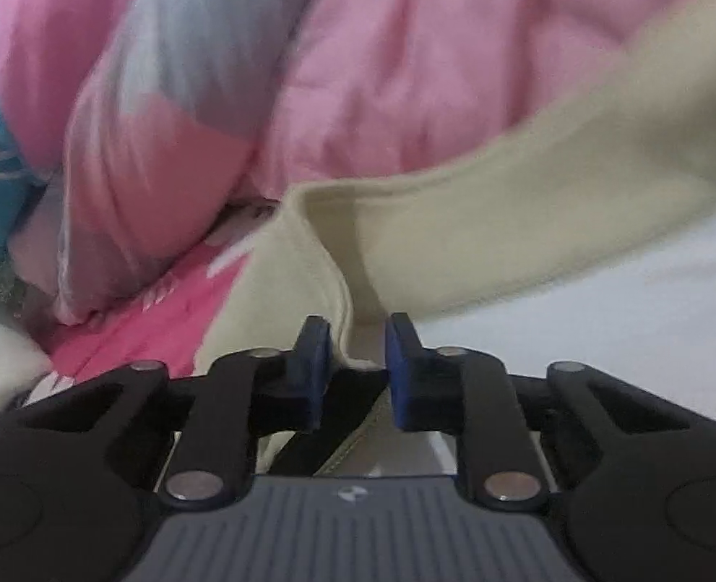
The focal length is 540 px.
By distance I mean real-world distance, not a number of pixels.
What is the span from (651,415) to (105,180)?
0.400 metres

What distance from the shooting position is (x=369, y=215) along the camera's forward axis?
7.04 inches

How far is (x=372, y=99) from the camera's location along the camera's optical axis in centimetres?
23.8

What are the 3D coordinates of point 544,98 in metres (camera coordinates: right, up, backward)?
(0.063, 0.062, -0.164)

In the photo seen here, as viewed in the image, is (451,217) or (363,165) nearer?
(451,217)

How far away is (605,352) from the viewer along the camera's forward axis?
0.133 metres

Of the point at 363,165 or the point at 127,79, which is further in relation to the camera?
the point at 127,79

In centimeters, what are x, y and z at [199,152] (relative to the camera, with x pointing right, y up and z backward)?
(-11.4, 9.7, -36.4)

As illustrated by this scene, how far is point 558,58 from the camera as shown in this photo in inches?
6.12

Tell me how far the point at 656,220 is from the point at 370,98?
147 millimetres

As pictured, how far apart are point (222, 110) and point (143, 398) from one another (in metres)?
0.300

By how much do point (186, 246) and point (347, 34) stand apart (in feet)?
0.857

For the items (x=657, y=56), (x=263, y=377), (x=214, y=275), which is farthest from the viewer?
(x=214, y=275)

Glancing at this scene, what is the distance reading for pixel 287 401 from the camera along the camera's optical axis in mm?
92

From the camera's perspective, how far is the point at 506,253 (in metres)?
0.169

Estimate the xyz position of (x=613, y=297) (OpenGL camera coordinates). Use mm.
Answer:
(73, -4, -142)

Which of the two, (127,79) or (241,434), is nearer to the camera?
(241,434)

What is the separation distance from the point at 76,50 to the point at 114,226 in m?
0.148

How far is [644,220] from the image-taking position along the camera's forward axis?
14.0 centimetres

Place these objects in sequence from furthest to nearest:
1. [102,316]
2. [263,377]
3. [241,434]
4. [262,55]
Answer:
[102,316]
[262,55]
[263,377]
[241,434]

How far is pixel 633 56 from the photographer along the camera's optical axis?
0.425 ft

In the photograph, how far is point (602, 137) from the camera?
14.4 centimetres

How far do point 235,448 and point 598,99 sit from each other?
0.138 meters
